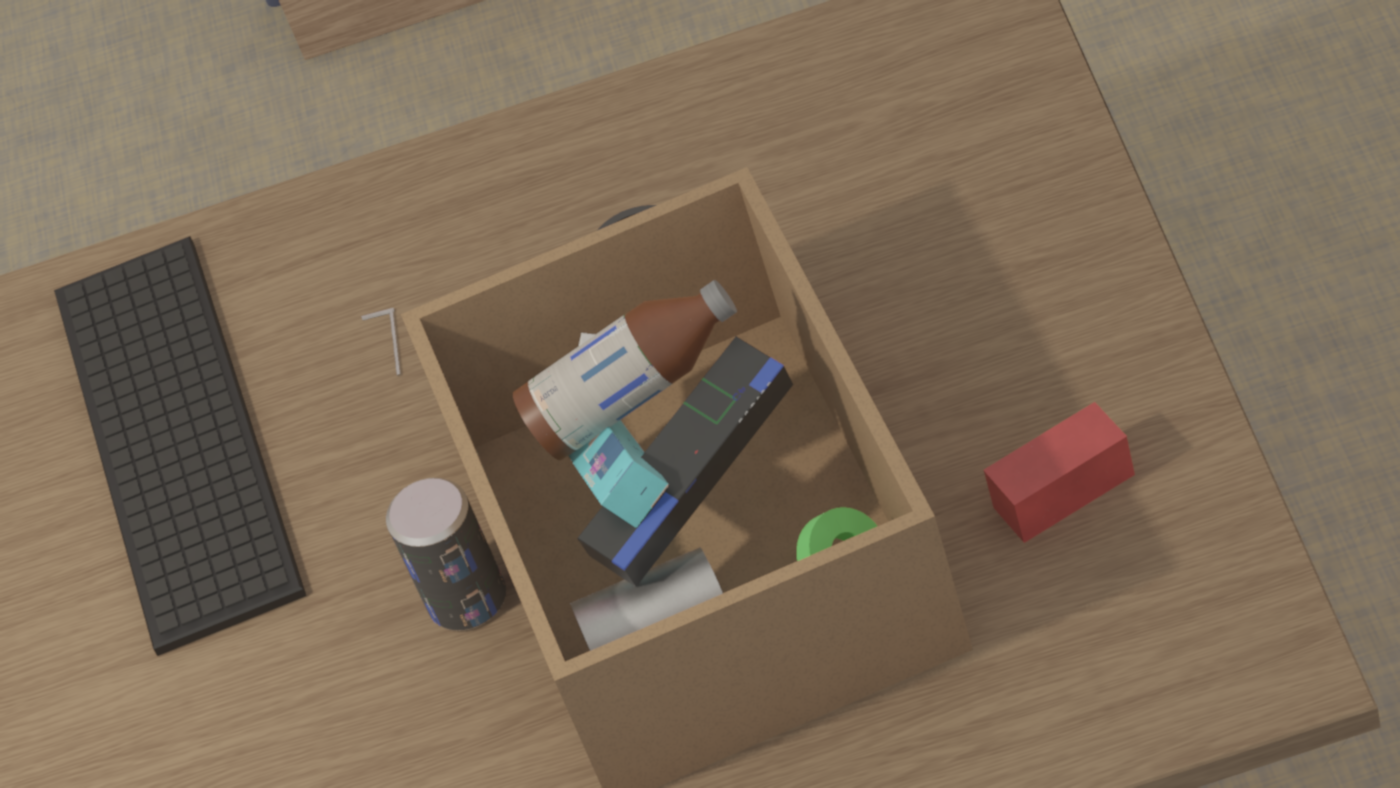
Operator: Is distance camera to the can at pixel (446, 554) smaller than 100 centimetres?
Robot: No
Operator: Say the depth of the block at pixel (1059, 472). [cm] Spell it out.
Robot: Two hundred seventy-six centimetres
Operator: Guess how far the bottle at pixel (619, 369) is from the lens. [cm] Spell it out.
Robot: Two hundred seventy-three centimetres
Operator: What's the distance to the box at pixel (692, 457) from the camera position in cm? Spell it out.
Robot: Two hundred seventy-two centimetres
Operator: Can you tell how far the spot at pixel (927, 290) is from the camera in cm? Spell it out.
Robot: Two hundred ninety-eight centimetres
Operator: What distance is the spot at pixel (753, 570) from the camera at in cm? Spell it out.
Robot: Two hundred eighty-three centimetres
